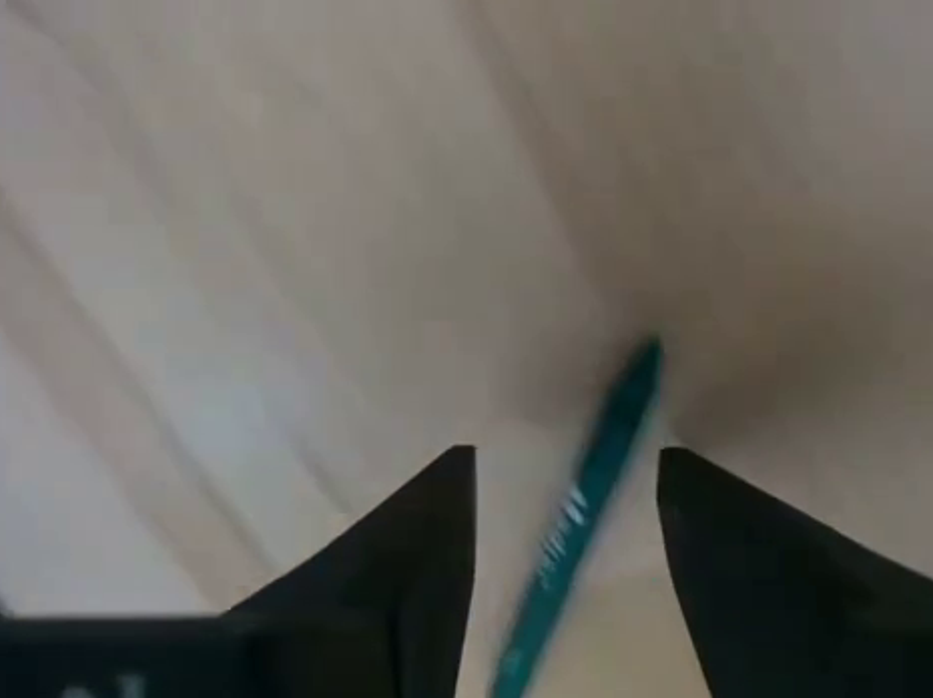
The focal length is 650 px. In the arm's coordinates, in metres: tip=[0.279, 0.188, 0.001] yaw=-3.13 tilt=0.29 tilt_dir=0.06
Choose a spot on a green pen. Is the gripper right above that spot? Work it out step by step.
Green pen: at (578, 526)
Where the gripper would land: (589, 447)
Error right in the picture ≈ -0.001 m
Error up in the picture ≈ -0.018 m
Picture right, in the arm's axes = (cos(yaw), sin(yaw)) = (cos(-3.13), sin(-3.13)) = (-1.000, -0.012)
Picture up, in the arm's axes = (-sin(yaw), cos(yaw)) = (0.012, -1.000)
Move = error right * picture right + error up * picture up = -0.001 * (-1.000, -0.012) + (-0.018) * (0.012, -1.000) = (0.001, 0.018) m
Target = tip + move = (0.279, 0.188) + (0.001, 0.018) = (0.280, 0.206) m
Length of the move = sqrt(0.001^2 + 0.018^2) = 0.018 m
Lined up (within 0.02 m)? 0.018 < 0.02, so yes
